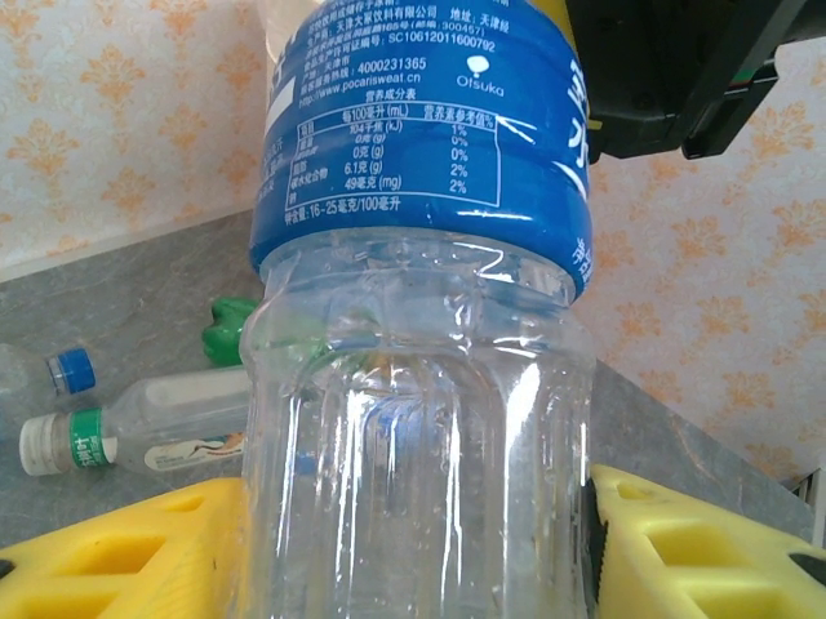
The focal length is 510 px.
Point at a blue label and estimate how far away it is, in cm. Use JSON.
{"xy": [426, 168], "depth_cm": 7.6}
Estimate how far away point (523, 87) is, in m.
0.083
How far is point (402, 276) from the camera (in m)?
0.076
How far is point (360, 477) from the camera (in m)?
0.072
